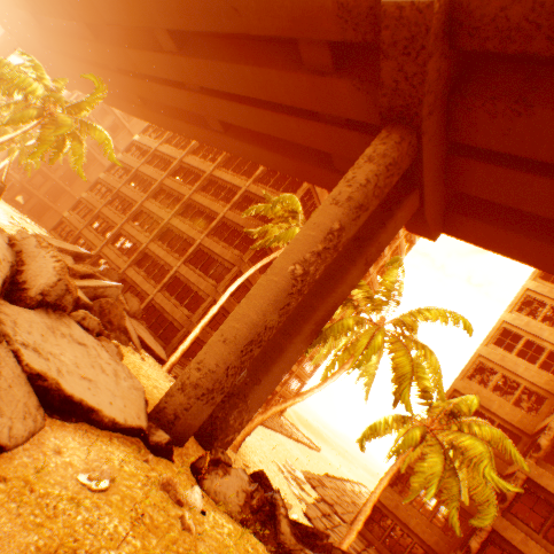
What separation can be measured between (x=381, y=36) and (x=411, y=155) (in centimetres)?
397

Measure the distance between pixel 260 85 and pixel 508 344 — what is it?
26279 millimetres

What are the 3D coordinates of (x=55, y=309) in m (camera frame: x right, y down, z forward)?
(-6.41, 0.94, 10.09)

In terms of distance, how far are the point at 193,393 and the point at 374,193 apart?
9204 millimetres

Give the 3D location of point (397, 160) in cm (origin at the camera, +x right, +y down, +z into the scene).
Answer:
(415, -404, 1350)

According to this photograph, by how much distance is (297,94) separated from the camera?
1854 centimetres

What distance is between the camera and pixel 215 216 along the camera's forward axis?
3156 cm

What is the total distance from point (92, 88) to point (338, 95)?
116 ft

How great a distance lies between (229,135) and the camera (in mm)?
27702

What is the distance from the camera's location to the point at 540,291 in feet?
88.7

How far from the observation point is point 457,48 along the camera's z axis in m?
12.0

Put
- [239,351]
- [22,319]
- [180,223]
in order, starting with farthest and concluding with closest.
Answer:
1. [180,223]
2. [239,351]
3. [22,319]

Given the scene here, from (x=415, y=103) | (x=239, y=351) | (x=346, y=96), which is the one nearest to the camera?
(x=239, y=351)

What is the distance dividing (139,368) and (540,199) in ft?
56.9

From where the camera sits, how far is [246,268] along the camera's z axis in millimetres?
28367

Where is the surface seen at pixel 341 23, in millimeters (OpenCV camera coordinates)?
(2206, -8959, 13842)

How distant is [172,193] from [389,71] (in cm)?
2652

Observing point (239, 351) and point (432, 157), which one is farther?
point (432, 157)

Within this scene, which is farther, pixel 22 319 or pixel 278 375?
pixel 278 375

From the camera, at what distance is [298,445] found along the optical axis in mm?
38201

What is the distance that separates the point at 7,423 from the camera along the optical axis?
6007 mm

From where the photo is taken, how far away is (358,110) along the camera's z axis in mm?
16774

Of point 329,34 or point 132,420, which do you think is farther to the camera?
point 329,34
